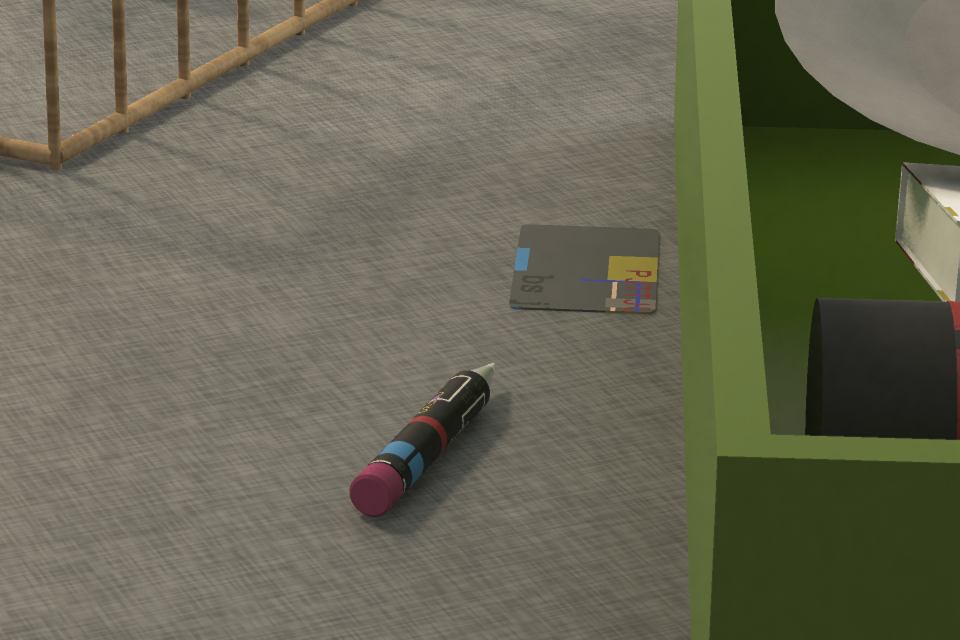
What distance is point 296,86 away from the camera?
142.9 centimetres

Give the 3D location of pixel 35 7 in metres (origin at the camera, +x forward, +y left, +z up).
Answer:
(1.533, 0.210, 0.148)

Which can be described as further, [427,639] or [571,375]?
[571,375]

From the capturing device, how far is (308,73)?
4.744ft

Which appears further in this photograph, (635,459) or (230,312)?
(230,312)

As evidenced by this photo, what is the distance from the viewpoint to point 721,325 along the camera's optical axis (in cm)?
86.9

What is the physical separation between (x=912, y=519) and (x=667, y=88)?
65.4 centimetres

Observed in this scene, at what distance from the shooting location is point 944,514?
0.796m

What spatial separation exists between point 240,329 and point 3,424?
113 millimetres

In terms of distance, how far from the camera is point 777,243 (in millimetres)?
1251

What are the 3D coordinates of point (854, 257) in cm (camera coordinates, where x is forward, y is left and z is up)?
(123.8, -14.3, 2.4)

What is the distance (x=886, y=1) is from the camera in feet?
3.873

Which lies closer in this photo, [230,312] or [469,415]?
[469,415]

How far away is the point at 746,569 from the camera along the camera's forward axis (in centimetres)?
80.4

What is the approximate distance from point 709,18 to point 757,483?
361mm

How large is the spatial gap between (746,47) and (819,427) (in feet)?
1.360

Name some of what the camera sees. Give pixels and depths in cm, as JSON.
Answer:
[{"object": "card", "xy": [585, 269], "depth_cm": 122.9}]

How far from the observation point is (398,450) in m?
1.044
